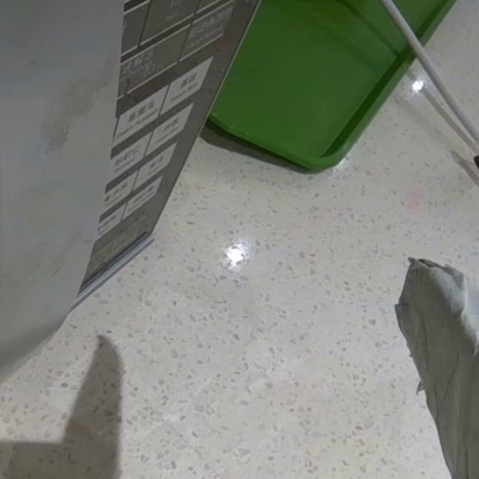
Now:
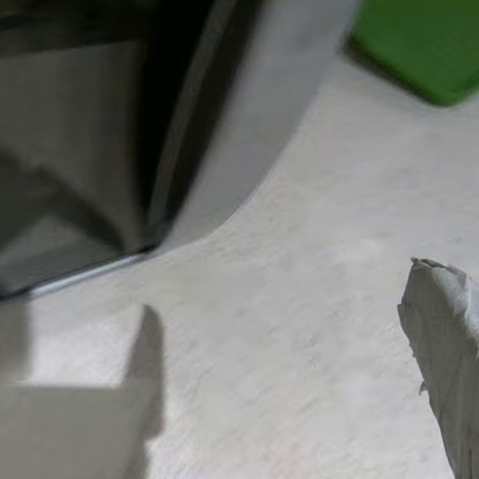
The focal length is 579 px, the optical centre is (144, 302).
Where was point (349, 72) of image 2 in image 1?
[215, 156]
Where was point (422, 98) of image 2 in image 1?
[295, 167]
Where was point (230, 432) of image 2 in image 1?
out of view
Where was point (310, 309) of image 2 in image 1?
[244, 460]
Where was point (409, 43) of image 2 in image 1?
[265, 109]
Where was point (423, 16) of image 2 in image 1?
[271, 76]
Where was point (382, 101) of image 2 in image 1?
[255, 180]
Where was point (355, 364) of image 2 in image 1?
out of view
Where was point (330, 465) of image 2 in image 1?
out of view
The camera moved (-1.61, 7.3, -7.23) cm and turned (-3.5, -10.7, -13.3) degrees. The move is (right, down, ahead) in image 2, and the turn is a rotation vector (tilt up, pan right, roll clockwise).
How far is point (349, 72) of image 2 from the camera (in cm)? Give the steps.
In image 1: (215, 156)
Lens distortion: small
Corrected for the turn = (215, 156) rotated by (3.5, 10.7, 13.3) degrees = (369, 145)
Disparity in y = 145 - 72 = 73 px
Pixels from centre = 145 - 302 = -157 px
Depth = (focal length * move down - pixels from centre * move ahead) / disparity = (579 * 7.3 - (-157) * (-7.23)) / 73 = (4226.7 - 1135.11) / 73 = 3091.59 / 73 = 42.4 cm
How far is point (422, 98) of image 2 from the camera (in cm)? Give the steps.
In image 1: (295, 167)
Lens distortion: small
Corrected for the turn = (295, 167) rotated by (3.5, 10.7, 13.3) degrees = (455, 173)
Disparity in y = 173 - 98 = 75 px
Pixels from centre = 173 - 302 = -129 px
Depth = (focal length * move down - pixels from centre * move ahead) / disparity = (579 * 7.3 - (-129) * (-7.23)) / 75 = (4226.7 - 932.67) / 75 = 3294.03 / 75 = 43.9 cm
